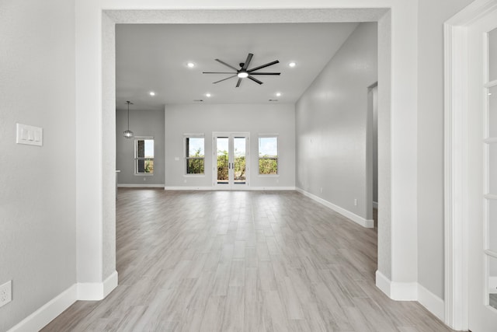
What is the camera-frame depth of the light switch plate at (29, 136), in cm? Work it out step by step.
Edges: (16, 134), (42, 134)
Real size across the view ≈ 16.2 cm
Size in pixels = 42 − 16 = 26 px
Focal length ≈ 260 px
Distance from the camera = focal length × real size / size in pixels = 260 × 16.2 / 26 = 162.0 cm
